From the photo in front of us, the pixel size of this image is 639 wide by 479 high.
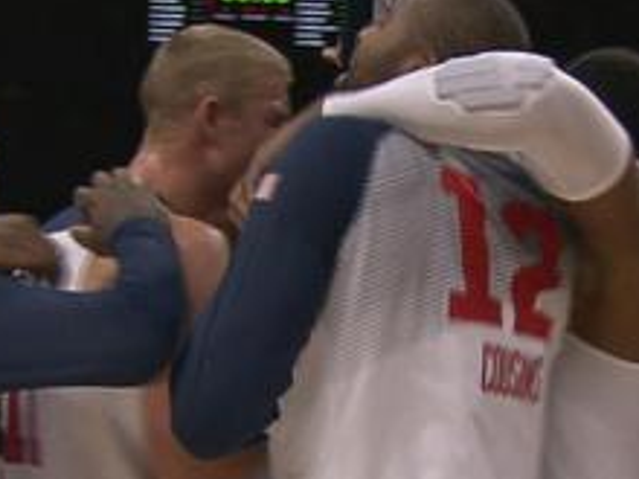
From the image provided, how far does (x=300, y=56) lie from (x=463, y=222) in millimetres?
8380

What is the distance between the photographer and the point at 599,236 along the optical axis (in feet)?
5.22

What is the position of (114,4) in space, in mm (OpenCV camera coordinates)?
(-1790, -2063, 13609)

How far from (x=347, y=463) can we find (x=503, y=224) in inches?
11.8

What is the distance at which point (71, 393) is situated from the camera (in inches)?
71.1

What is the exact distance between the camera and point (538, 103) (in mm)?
1389

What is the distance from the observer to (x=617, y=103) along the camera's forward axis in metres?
1.90

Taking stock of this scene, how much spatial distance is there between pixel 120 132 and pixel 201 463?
584 inches

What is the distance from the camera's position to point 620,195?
155cm

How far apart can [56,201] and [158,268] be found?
1581 cm

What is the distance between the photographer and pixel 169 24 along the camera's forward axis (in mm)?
9162

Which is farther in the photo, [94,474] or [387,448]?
[94,474]

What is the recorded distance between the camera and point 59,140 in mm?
17042

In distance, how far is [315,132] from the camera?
1.52 meters

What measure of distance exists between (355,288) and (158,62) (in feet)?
1.80

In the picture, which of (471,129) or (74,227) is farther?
(74,227)

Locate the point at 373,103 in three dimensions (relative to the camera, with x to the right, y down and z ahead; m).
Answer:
(0.05, -0.13, 1.49)

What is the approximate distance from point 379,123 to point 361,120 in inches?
0.7

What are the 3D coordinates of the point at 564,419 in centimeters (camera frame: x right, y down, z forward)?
(28, 20, 171)

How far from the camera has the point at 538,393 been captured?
5.20 feet

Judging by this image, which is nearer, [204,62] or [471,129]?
[471,129]
